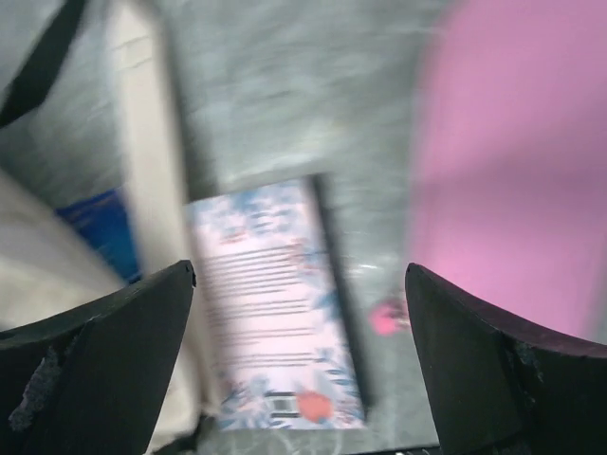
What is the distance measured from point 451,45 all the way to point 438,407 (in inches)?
6.64

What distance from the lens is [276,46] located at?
0.26 metres

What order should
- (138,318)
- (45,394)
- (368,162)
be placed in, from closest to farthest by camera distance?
(45,394), (138,318), (368,162)

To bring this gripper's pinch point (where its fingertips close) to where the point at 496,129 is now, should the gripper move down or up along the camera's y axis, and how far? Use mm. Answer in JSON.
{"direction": "up", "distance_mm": 68}

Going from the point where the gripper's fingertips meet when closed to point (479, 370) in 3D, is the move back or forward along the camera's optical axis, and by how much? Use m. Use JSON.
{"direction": "back", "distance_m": 0.066}

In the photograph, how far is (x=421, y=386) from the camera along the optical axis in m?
0.28

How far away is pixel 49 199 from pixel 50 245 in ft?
0.40

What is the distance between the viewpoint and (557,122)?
180mm

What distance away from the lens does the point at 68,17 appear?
30.8 cm

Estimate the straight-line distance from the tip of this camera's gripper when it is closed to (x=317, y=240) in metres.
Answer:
0.11

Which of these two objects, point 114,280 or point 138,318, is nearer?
point 138,318

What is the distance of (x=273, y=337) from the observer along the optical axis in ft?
0.95

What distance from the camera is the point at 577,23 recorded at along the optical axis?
16.7 cm

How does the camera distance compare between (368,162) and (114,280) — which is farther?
(114,280)

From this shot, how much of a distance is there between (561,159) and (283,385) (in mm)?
245

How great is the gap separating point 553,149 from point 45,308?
0.32 meters

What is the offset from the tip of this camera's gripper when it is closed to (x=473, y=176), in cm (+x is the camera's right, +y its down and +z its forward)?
(9.4, -4.5, 5.2)

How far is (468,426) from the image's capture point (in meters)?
0.09

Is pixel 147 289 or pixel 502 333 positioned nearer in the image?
pixel 502 333

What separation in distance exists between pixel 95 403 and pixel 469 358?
8.7 centimetres

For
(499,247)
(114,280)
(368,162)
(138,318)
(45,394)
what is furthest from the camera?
(114,280)

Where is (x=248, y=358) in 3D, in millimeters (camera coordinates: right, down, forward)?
(-50, 108, 301)

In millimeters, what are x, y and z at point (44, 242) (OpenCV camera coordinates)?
(-199, 12, 274)

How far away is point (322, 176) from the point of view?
26.9 centimetres

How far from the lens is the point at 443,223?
0.710 feet

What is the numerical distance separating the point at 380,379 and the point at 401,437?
5.4 centimetres

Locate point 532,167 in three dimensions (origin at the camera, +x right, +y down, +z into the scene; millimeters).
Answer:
(114, -30, 190)
